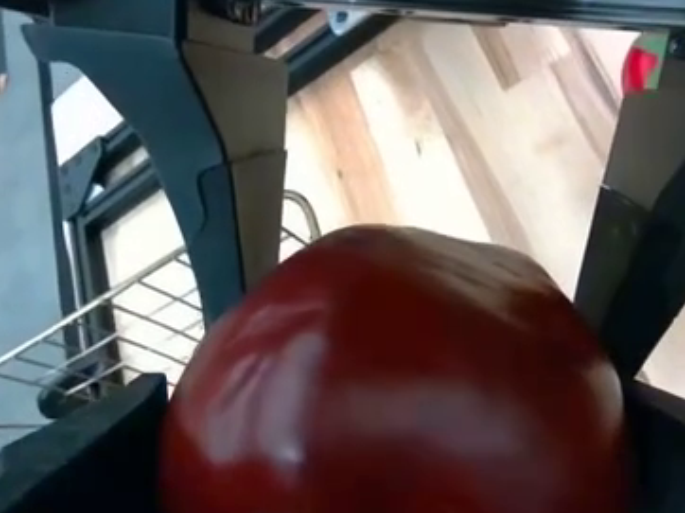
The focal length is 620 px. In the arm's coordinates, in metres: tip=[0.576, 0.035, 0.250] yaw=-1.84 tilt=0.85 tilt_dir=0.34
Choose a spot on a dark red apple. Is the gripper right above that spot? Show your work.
Dark red apple: pixel (394, 419)
Spot straight below the gripper: (387, 400)
Error right in the image ≈ 0.019 m
Error up in the image ≈ -0.007 m
Image right, in the arm's axes = (cos(yaw), sin(yaw)) = (cos(-1.84), sin(-1.84)) = (-0.266, -0.964)
Image up, in the arm's axes = (-sin(yaw), cos(yaw)) = (0.964, -0.266)
Move = error right × image right + error up × image up = 0.019 × (-0.266, -0.964) + (-0.007) × (0.964, -0.266) = (-0.012, -0.016) m
Goal = tip + move = (0.576, 0.035) + (-0.012, -0.016) = (0.564, 0.019) m
Length of the move = √((-0.012)² + (-0.016)²) = 0.02000 m
Lined up (within 0.02 m)? 0.02000 ≥ 0.02, so no
